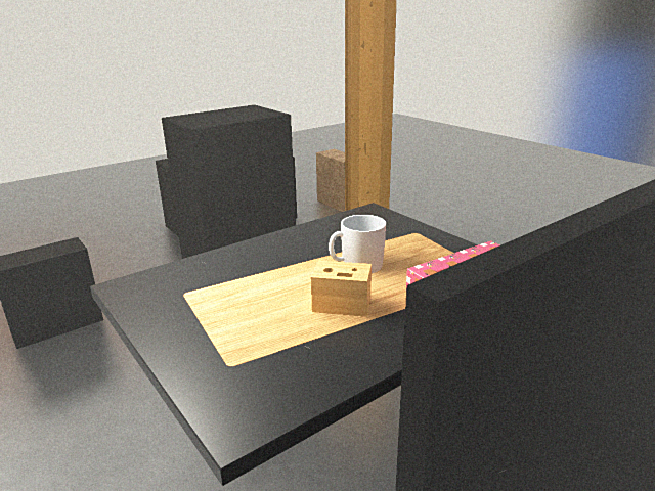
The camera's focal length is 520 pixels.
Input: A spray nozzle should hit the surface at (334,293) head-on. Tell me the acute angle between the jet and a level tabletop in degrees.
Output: 0
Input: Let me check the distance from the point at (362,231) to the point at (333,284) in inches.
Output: 6
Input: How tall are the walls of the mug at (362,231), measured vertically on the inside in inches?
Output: 4
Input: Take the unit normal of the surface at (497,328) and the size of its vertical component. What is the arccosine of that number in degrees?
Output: 90
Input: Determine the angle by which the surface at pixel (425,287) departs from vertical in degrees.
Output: 89
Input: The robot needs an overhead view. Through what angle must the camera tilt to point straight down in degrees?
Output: 65
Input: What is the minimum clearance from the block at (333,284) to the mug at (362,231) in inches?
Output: 3
